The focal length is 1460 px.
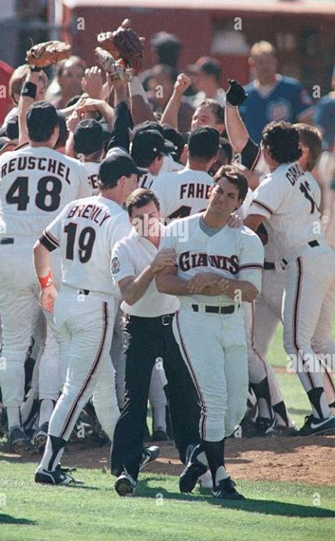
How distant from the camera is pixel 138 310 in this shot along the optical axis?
8018 mm

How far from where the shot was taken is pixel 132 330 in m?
8.04

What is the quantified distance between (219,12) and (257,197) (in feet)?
24.4

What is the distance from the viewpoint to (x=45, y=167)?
8.93 metres

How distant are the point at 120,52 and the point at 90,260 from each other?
6.76ft

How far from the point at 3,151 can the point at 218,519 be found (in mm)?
3379

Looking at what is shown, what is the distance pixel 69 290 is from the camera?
8.14 meters

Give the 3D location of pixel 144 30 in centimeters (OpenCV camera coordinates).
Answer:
(-25, -265, 1609)

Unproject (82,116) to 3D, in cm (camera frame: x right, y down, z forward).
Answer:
(-58, -106, 995)

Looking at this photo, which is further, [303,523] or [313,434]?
[313,434]

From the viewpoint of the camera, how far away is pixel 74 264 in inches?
319

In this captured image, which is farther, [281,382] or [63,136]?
[281,382]

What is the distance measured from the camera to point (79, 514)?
7522mm

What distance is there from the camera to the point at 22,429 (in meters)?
9.22

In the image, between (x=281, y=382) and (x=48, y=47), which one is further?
(x=281, y=382)

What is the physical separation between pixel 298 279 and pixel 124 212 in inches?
72.9

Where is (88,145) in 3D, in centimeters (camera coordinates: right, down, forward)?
(-50, -80, 927)

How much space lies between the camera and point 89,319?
8033 mm

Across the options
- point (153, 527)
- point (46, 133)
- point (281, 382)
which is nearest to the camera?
point (153, 527)

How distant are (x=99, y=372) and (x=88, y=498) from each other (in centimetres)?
71

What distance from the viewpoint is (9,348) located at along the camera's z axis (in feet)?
30.1

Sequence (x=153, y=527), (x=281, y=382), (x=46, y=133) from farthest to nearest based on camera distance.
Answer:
1. (x=281, y=382)
2. (x=46, y=133)
3. (x=153, y=527)

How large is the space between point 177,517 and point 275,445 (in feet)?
6.39
